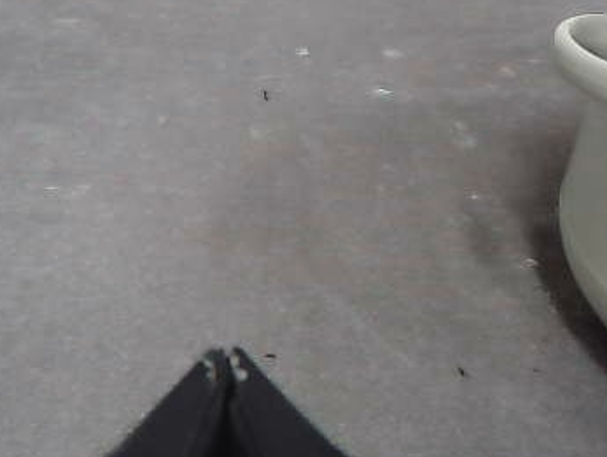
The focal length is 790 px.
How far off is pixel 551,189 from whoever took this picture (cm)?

approx. 43.2 centimetres

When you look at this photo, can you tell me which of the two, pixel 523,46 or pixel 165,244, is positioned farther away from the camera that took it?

pixel 523,46

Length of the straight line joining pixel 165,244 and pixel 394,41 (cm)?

approx. 31.2 centimetres

